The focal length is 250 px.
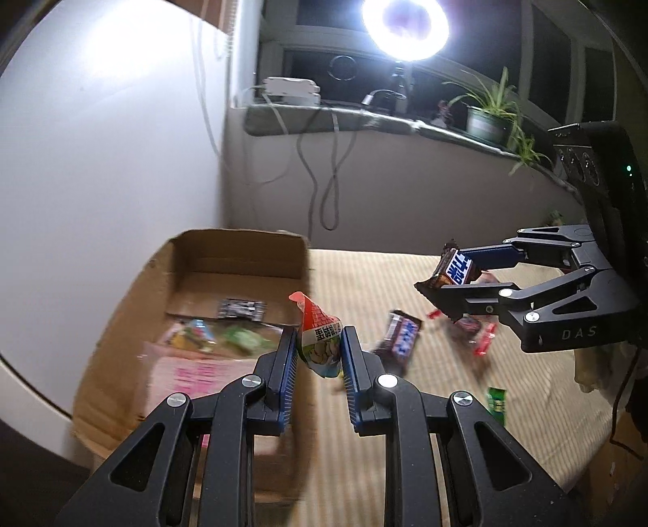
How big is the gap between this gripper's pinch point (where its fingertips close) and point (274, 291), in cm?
17.1

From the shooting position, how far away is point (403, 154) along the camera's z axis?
1.891 feet

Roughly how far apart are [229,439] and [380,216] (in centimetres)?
68.8

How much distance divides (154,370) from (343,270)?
0.259 metres

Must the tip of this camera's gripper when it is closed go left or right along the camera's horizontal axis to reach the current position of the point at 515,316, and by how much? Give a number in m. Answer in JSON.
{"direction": "right", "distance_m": 0.096}

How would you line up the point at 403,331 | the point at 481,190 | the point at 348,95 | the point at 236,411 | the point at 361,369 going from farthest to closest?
the point at 348,95 → the point at 481,190 → the point at 403,331 → the point at 361,369 → the point at 236,411

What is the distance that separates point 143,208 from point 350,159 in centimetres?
48.9

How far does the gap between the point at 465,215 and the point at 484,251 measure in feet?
2.111

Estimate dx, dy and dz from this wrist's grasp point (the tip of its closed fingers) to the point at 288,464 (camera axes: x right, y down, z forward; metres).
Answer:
(-0.021, 0.102, 0.003)

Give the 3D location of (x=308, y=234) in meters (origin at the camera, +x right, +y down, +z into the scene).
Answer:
(-0.032, -0.098, 0.719)

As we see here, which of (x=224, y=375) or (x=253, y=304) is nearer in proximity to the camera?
(x=224, y=375)

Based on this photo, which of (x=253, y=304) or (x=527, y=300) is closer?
(x=527, y=300)

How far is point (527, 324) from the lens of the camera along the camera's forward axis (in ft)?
0.264

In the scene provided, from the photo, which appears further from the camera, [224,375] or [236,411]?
[224,375]

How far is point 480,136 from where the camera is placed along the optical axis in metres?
0.591

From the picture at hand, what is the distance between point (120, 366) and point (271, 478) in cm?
15.7

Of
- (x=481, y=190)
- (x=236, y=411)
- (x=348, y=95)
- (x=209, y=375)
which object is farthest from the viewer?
(x=348, y=95)

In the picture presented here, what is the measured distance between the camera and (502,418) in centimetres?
16.7

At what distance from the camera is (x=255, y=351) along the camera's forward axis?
0.224 meters

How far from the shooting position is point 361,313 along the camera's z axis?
283 mm

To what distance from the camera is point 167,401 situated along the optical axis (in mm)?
63

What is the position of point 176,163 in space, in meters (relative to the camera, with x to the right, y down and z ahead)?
(-0.225, -0.166, 0.323)

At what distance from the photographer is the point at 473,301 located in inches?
4.90

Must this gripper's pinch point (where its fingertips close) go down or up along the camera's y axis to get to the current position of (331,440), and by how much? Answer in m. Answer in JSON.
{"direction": "down", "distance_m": 0.105}

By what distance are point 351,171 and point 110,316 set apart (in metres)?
0.593

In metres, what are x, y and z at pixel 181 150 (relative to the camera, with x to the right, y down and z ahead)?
(-0.225, -0.193, 0.328)

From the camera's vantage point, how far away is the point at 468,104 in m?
0.591
